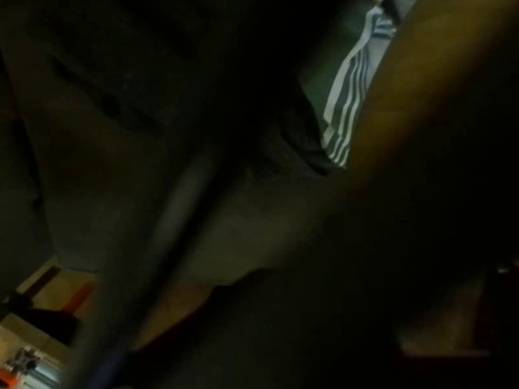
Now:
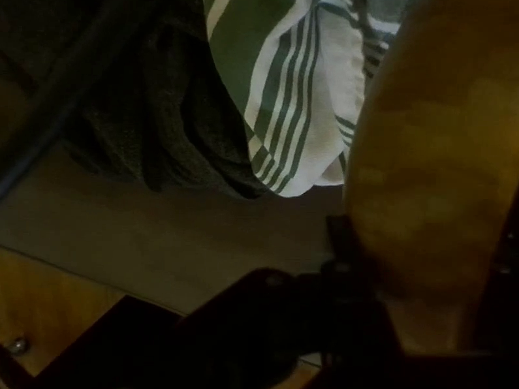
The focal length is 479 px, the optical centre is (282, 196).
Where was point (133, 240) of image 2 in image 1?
[226, 235]
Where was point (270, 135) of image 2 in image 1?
[342, 124]
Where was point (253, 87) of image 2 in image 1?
[331, 94]
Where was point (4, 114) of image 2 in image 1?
[112, 159]
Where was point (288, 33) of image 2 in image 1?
[355, 55]
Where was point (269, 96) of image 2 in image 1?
[342, 97]
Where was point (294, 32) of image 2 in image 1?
[357, 54]
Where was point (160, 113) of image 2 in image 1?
[260, 127]
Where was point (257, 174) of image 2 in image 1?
[331, 155]
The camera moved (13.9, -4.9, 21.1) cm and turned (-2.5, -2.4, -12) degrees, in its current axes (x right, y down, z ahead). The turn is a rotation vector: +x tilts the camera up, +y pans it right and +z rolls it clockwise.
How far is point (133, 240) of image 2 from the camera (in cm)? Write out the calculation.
Same point in image 1: (226, 235)
Lens distortion: small
Without the rotation = (226, 235) rotated by (2.5, 2.4, 12) degrees = (242, 204)
Disparity in x = 242 − 133 = 109 px
Pixels from centre = 242 − 282 = -40 px
Depth = (focal length × move right − pixels from centre × move ahead) ÷ disparity = (479 × 13.9 − (-40) × 21.1) ÷ 109 = (6658.1 − (-844)) ÷ 109 = 7502.1 ÷ 109 = 68.8 cm
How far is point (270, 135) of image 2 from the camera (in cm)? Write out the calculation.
Same point in image 1: (342, 124)
Lens distortion: small
Without the rotation = (342, 124) rotated by (2.5, 2.4, 12) degrees = (379, 118)
Disparity in x = 379 − 270 = 109 px
Pixels from centre = 379 − 282 = 97 px
Depth = (focal length × move right − pixels from centre × move ahead) ÷ disparity = (479 × 13.9 − 97 × 21.1) ÷ 109 = (6658.1 − 2046.7) ÷ 109 = 4611.4 ÷ 109 = 42.3 cm
